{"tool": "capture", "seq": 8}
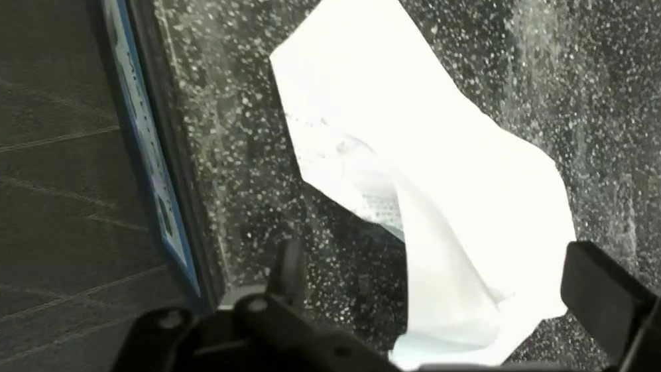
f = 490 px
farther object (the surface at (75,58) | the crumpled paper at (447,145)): the surface at (75,58)
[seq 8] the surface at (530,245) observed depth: 28 cm
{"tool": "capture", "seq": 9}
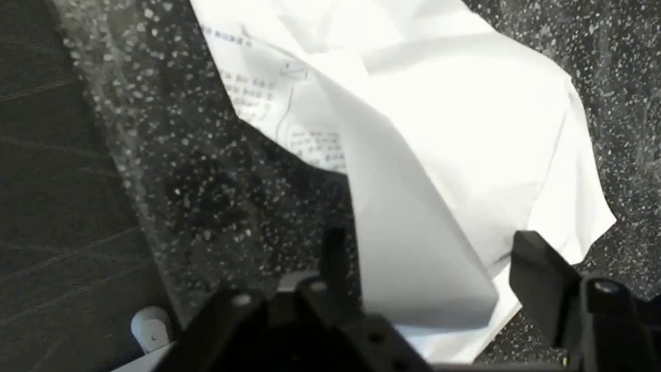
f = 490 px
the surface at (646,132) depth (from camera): 28 cm
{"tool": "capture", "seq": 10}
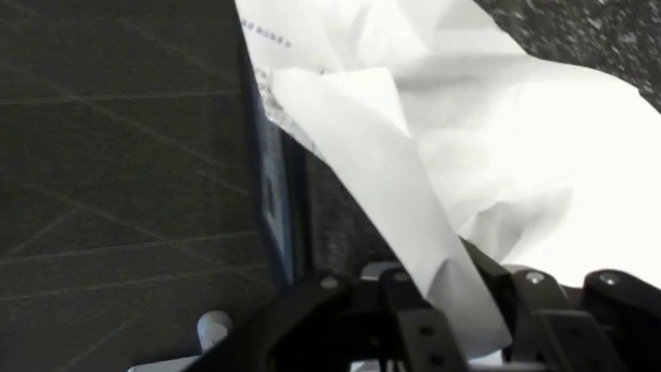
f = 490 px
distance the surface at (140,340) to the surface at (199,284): 18 cm
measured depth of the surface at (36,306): 100 cm
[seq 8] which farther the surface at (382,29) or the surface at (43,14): the surface at (43,14)
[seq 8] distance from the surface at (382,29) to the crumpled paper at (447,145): 7 cm
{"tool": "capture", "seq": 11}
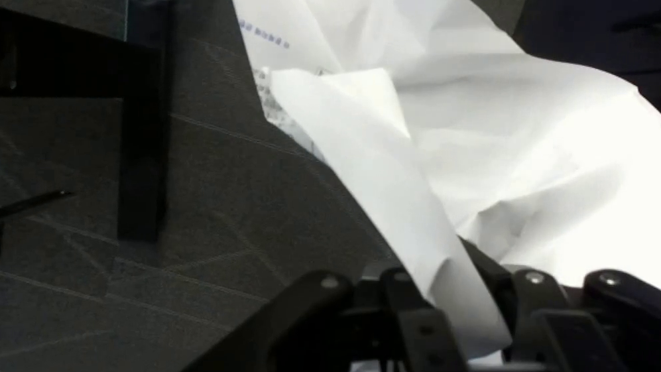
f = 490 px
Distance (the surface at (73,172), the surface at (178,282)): 28 cm
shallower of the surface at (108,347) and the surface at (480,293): the surface at (480,293)
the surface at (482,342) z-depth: 12 cm
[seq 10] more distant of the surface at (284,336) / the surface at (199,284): the surface at (199,284)
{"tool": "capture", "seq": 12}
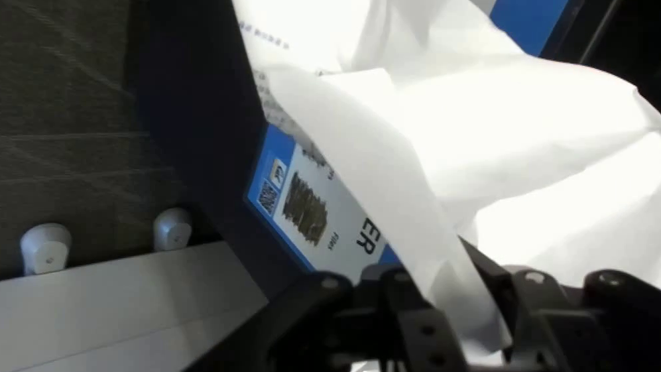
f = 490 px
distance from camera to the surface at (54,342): 79 cm
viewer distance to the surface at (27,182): 79 cm
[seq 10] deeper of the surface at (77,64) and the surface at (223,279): the surface at (223,279)
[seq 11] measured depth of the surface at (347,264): 95 cm
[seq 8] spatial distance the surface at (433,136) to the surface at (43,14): 89 cm
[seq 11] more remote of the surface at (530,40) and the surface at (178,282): the surface at (178,282)
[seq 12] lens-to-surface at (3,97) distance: 70 cm
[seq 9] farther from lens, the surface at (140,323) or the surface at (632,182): the surface at (140,323)
